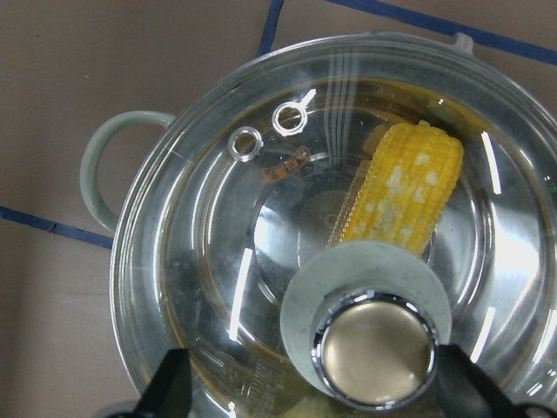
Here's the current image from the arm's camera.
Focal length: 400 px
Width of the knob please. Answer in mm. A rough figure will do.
60
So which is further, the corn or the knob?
corn
